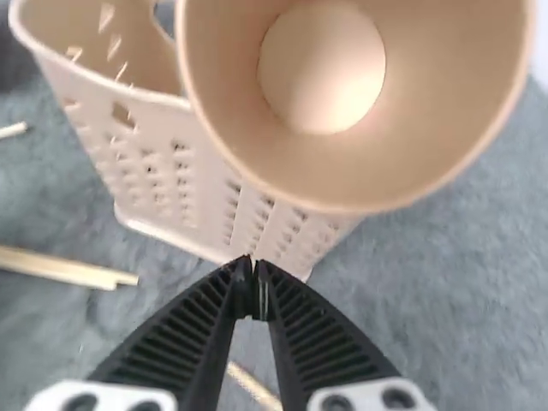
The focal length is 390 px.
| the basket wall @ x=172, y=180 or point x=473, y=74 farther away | The basket wall @ x=172, y=180. |
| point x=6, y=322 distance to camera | 228 mm. |
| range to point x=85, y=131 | 168 mm. |
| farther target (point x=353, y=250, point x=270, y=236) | Point x=353, y=250. |
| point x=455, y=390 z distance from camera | 260 mm. |
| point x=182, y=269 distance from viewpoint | 257 mm. |
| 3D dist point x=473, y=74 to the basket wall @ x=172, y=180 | 134 mm. |
